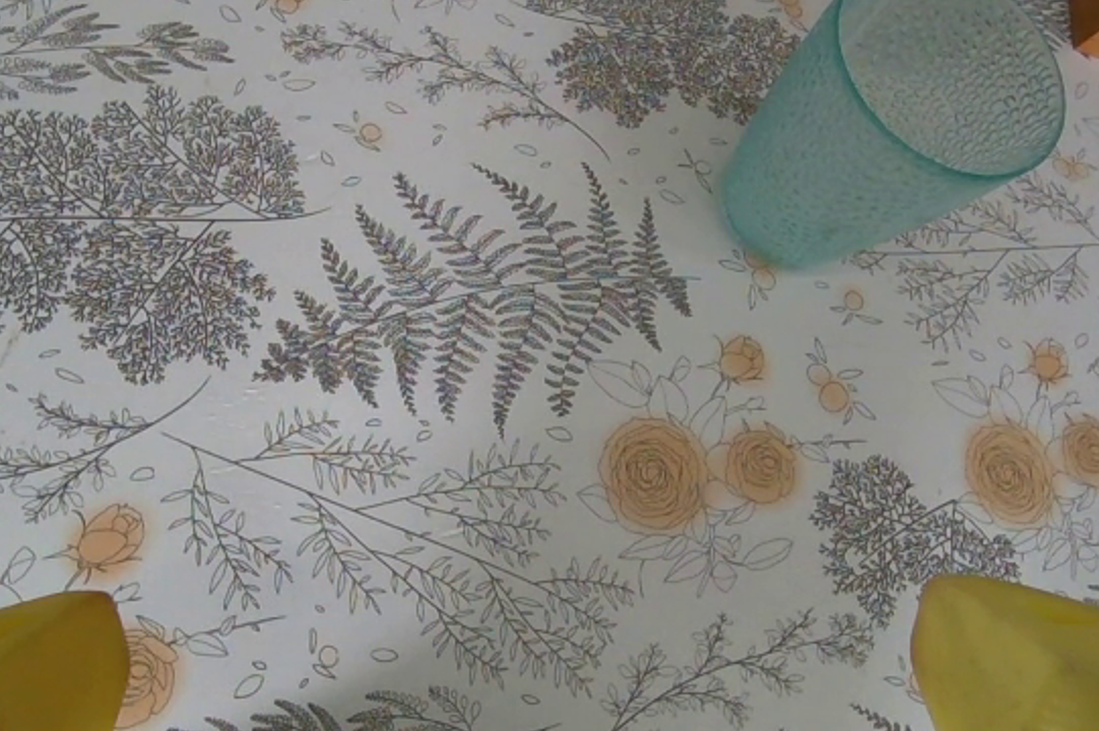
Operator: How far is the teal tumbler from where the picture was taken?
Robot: About 27.1 cm.
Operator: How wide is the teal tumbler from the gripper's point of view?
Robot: Around 7.0 cm, I'd say.
